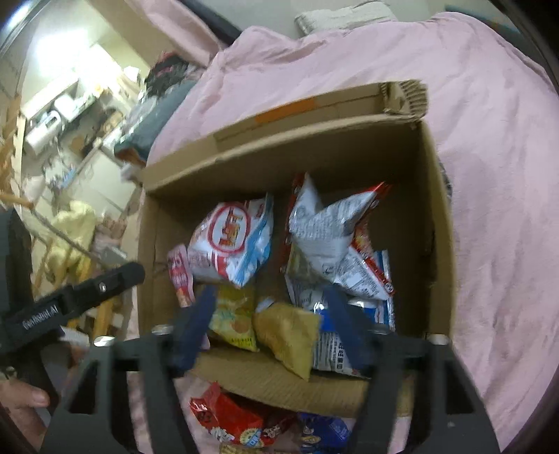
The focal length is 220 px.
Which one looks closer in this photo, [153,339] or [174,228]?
[153,339]

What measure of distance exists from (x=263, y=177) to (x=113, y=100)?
3199mm

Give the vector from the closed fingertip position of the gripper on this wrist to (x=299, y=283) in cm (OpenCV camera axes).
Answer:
(2.5, 1.0, 6.1)

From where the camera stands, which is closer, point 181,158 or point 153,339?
point 153,339

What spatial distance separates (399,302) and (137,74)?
342.7cm

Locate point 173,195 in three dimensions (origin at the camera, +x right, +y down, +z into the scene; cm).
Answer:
(-11.3, -4.3, 22.8)

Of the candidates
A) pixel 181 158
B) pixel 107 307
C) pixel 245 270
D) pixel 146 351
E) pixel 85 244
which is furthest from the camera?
pixel 85 244

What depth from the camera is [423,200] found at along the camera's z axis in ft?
0.42

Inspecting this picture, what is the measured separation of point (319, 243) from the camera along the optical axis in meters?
0.14

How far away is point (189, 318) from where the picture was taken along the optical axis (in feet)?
0.27

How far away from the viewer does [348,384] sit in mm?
125

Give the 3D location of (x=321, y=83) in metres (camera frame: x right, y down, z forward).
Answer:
(0.138, -0.405, 0.473)

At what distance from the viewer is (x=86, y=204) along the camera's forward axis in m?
1.57

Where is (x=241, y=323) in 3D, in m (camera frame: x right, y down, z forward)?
(-0.031, 0.097, 0.212)

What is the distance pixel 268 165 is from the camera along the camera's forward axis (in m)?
0.17

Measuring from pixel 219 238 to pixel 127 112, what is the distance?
313.8 cm

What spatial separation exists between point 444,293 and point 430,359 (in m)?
0.06

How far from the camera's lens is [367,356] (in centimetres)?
6.1

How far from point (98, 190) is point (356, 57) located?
2.60 metres

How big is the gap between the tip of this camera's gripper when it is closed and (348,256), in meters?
0.06

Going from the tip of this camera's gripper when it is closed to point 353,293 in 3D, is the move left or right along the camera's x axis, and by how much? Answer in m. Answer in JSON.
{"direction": "right", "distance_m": 0.057}

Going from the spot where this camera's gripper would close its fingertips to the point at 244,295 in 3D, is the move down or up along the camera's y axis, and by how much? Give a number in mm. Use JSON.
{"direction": "down", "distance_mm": 32}

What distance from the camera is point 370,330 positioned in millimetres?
71

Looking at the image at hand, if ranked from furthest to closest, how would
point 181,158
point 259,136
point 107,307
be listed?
point 107,307
point 259,136
point 181,158

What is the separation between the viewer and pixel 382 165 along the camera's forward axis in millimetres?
156

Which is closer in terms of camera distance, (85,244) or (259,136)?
(259,136)

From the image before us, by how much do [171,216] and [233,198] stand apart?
86 mm
